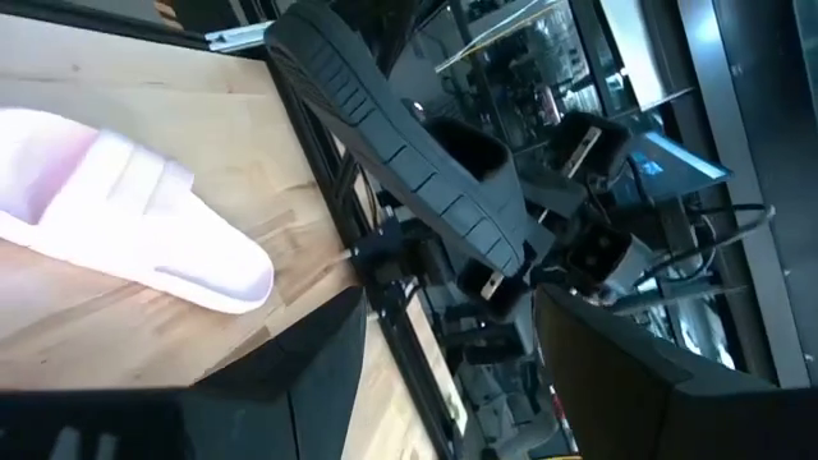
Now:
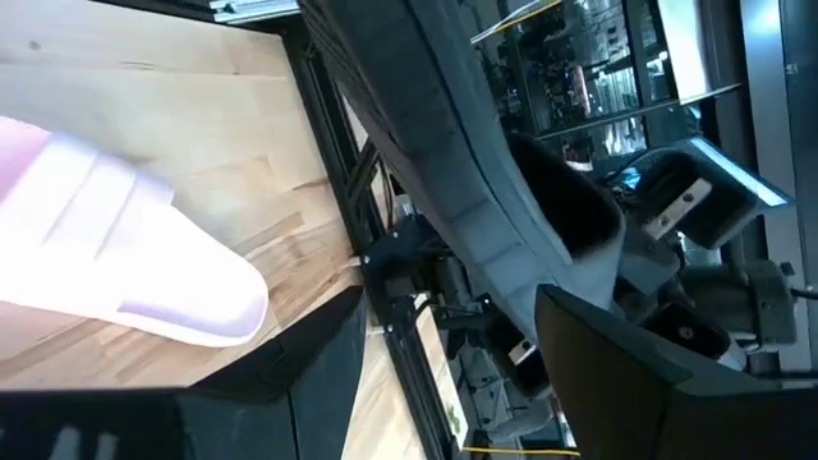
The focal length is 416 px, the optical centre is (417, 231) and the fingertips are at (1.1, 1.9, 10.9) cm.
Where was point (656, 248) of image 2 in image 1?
[569, 184]
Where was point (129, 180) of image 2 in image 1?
[160, 164]
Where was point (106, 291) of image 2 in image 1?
[147, 254]
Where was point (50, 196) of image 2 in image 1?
[105, 172]
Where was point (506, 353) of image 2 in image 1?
[479, 295]
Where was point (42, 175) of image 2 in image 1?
[98, 157]
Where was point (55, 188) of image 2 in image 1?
[108, 166]
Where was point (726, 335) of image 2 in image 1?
[629, 235]
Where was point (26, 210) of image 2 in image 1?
[89, 181]
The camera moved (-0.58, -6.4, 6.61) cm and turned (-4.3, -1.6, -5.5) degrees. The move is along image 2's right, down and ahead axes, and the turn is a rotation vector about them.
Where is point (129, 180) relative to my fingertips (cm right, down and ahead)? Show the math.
Same point in image 1: (160, 164)
Lens distortion: small
Without the rotation = (160, 164) rotated by (4.3, 1.6, 5.5) degrees = (181, 109)
Parallax in y = 109 − 180 = -71 px
Pixels from centre = 109 − 231 = -122 px
Depth = (focal length × move down − pixels from centre × move ahead) / parallax = (416 × (-6.4) − (-122) × 6.61) / (-71) = (-2662.4 − (-806.42)) / (-71) = -1855.98 / (-71) = 26.1 cm
Right of the camera ≈ -18.3 cm
Down from the camera ≈ -3.2 cm
From the fingertips = (right, down, depth) − fingertips = (-18.3, -3.2, 26.1) − (1.1, 1.9, 10.9) = (-19.4, -5.1, 15.2) cm
Between the fingers? no
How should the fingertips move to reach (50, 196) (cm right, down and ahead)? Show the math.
Same point in image 1: (105, 172)
Lens distortion: small
Without the rotation = (105, 172) rotated by (4.3, 1.6, 5.5) degrees = (126, 112)
Parallax in y = 112 − 196 = -84 px
Pixels from centre = 112 − 231 = -119 px
Depth = (focal length × move down − pixels from centre × move ahead) / parallax = (416 × (-6.4) − (-119) × 6.61) / (-84) = (-2662.4 − (-786.59)) / (-84) = -1875.81 / (-84) = 22.3 cm
Right of the camera ≈ -20.0 cm
Down from the camera ≈ -1.9 cm
From the fingertips = (right, down, depth) − fingertips = (-20.0, -1.9, 22.3) − (1.1, 1.9, 10.9) = (-21.1, -3.8, 11.4) cm
Between the fingers? no
